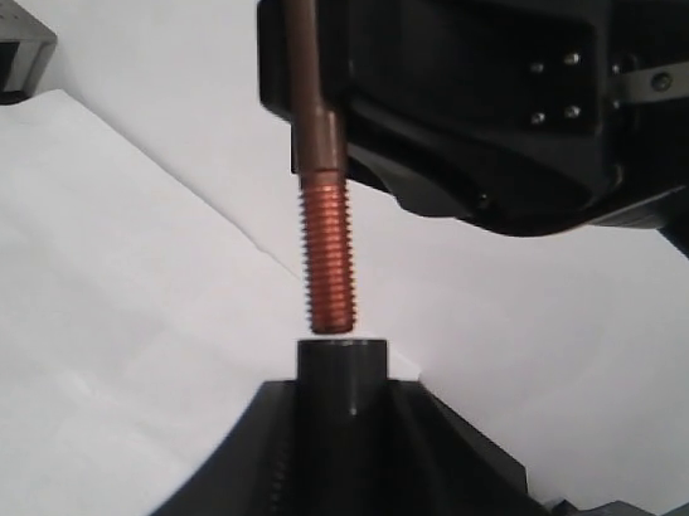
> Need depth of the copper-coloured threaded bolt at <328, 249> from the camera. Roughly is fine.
0.11 metres
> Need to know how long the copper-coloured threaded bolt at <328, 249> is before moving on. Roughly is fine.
0.03 metres
